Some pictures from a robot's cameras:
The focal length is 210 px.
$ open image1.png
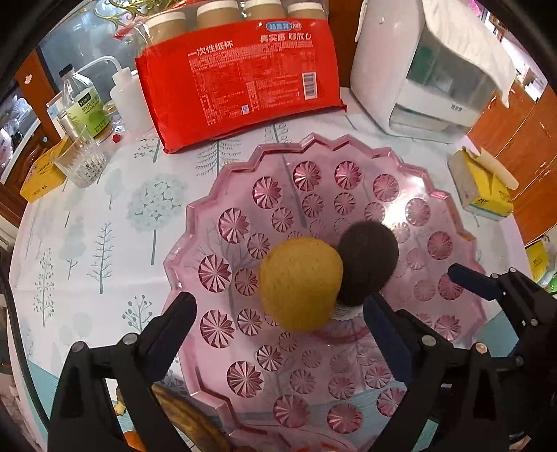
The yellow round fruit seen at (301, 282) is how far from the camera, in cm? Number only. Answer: 13.0
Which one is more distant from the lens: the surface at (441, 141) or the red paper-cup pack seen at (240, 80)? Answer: surface at (441, 141)
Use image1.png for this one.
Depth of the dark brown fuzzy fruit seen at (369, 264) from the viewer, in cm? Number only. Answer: 15.1
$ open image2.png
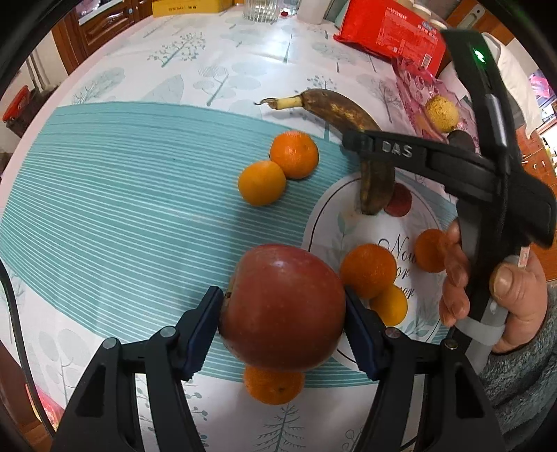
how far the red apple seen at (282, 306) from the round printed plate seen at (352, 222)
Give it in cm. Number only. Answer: 12.9
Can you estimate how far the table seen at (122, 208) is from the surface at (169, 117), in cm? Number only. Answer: 10.3
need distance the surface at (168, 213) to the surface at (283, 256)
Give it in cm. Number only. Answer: 10.8
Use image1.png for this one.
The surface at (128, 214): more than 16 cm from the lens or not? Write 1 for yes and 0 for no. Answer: 1
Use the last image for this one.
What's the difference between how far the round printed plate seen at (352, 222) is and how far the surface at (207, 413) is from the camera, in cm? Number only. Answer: 6.5
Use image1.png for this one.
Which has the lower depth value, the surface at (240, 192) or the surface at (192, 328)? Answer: surface at (192, 328)
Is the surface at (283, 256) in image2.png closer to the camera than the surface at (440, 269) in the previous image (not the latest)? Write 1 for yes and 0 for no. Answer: 1
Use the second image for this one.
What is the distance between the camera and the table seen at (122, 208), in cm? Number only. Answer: 14.3
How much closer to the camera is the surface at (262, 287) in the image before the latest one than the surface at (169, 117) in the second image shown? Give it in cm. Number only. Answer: 3.2
